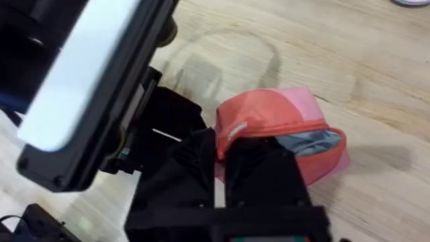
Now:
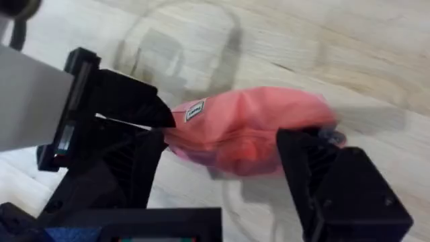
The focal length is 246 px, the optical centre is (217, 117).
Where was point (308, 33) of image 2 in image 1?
[345, 68]
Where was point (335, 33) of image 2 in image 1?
[372, 70]
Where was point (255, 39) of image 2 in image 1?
[294, 70]
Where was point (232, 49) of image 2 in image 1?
[270, 77]
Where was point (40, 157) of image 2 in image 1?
[105, 159]
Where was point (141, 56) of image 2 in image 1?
[183, 76]
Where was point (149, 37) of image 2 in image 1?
[192, 60]
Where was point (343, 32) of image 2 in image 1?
[380, 70]
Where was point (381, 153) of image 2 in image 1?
[417, 191]
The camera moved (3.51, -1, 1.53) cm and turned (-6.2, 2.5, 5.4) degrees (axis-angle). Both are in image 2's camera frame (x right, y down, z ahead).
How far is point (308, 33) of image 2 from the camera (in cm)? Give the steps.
Same point in image 1: (345, 68)
Lens distortion: small
Corrected for the turn = (345, 68) rotated by (6.2, -2.5, -5.4) degrees = (329, 29)
Parallax in x = 329 − 308 = 21 px
Pixels from centre = 329 − 217 = 112 px
Depth = (focal length × move right − pixels from centre × move ahead) ÷ parallax = (246 × 3.51 − 112 × 1.53) ÷ 21 = (863.46 − 171.36) ÷ 21 = 692.1 ÷ 21 = 33.0 cm
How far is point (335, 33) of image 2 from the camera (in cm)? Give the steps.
Same point in image 1: (372, 70)
Lens distortion: small
Corrected for the turn = (372, 70) rotated by (6.2, -2.5, -5.4) degrees = (355, 29)
Parallax in x = 355 − 335 = 20 px
Pixels from centre = 355 − 217 = 138 px
Depth = (focal length × move right − pixels from centre × move ahead) ÷ parallax = (246 × 3.51 − 138 × 1.53) ÷ 20 = (863.46 − 211.14) ÷ 20 = 652.32 ÷ 20 = 32.6 cm
